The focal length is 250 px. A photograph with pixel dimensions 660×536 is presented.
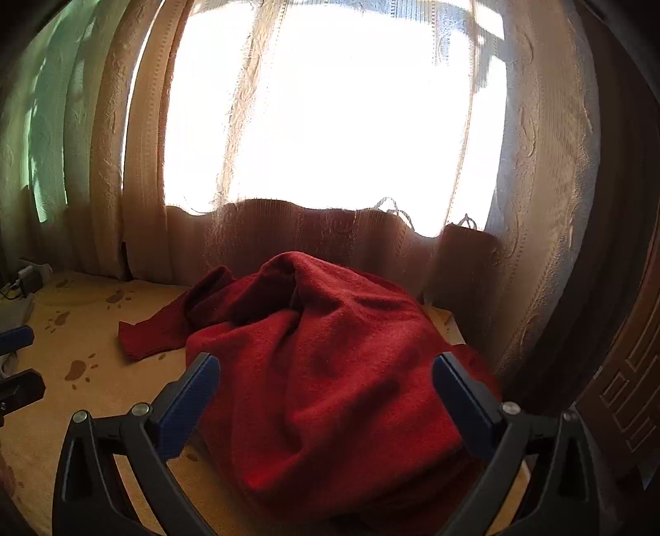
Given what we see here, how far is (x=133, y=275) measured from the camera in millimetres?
408

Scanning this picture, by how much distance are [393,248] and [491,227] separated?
8.03 inches

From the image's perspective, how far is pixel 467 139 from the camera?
1.014 feet

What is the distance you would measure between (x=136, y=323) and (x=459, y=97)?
0.605 metres

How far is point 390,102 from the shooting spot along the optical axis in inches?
11.45

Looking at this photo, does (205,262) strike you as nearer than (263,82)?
No

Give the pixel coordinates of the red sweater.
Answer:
(338, 371)

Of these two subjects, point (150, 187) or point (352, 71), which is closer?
point (352, 71)

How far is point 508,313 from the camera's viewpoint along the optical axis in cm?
37.2

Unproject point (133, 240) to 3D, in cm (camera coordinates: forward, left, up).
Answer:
(36.6, 35.3, 7.7)

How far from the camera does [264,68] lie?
0.257 m

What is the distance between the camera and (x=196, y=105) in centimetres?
27.2

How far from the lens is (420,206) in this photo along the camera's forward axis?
365 millimetres

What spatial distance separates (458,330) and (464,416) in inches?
14.63

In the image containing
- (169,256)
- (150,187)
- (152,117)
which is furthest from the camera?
(169,256)

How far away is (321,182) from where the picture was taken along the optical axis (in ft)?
1.149

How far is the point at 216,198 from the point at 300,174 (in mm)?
133

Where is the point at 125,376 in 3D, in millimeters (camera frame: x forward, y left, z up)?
(224, 246, -116)

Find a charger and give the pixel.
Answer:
(29, 278)
